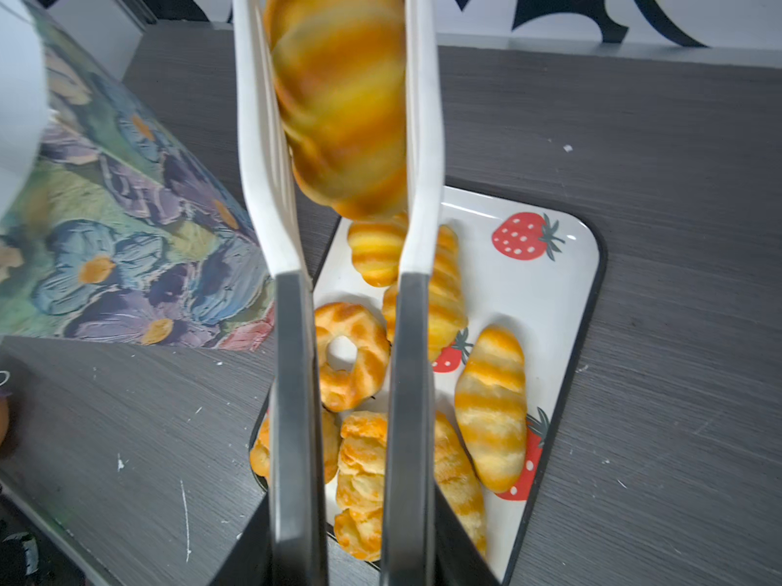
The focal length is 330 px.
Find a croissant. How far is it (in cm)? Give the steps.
Location: (490, 408)
Edges: (455, 409), (526, 408)
Apparent size = sqrt((526 - 455)^2 + (409 - 408)^2) = 71 px
Physical size ≈ 5.8 cm
Depth = focal length * physical size / apparent size = 330 * 5.8 / 71 = 27.0 cm
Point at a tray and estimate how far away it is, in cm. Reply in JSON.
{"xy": [533, 291], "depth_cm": 31.7}
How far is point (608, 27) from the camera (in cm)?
34.2
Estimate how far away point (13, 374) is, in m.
0.507
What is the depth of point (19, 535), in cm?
41.7
